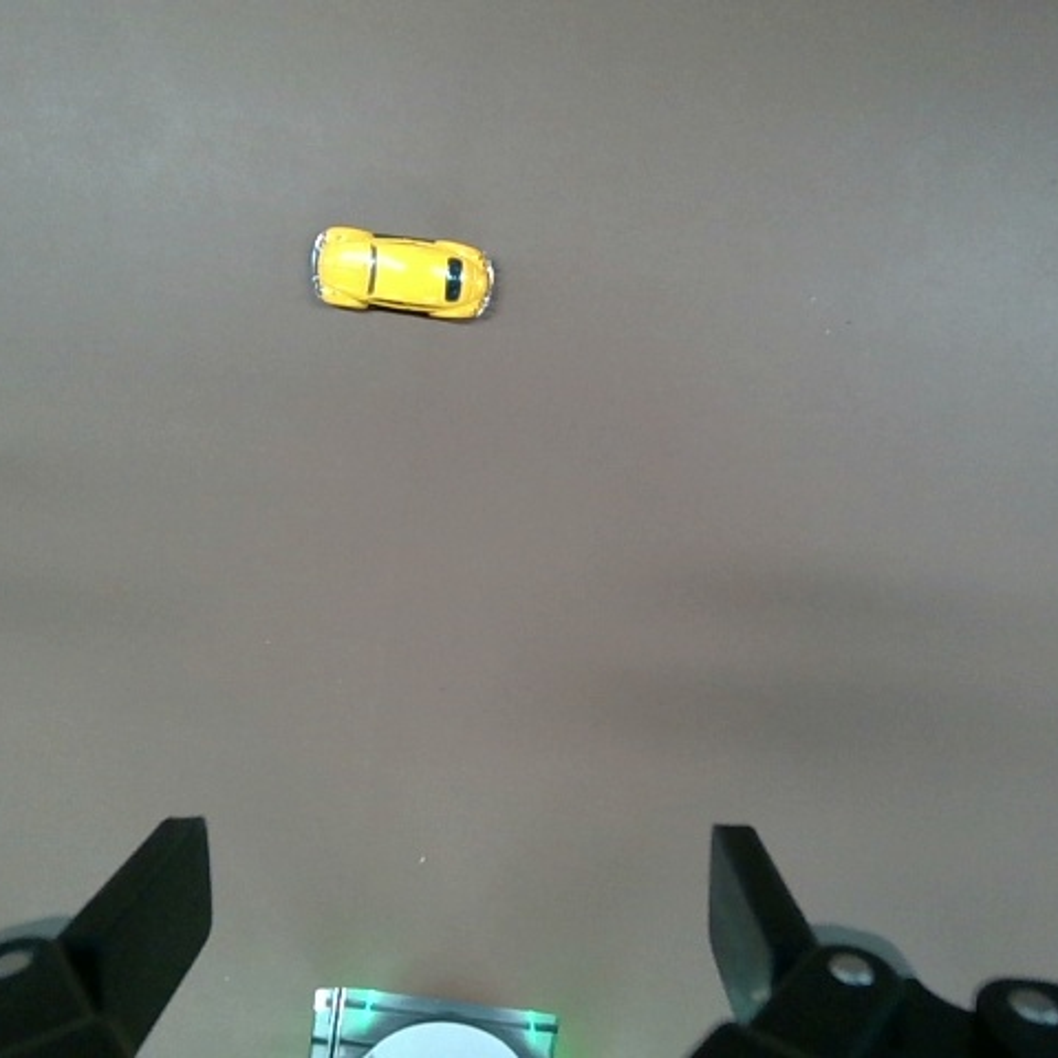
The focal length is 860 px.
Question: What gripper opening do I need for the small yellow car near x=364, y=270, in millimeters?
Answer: 42 millimeters

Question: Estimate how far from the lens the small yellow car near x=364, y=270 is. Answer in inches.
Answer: 20.4 inches

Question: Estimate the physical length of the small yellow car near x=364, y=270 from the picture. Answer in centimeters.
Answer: 11.3 centimeters

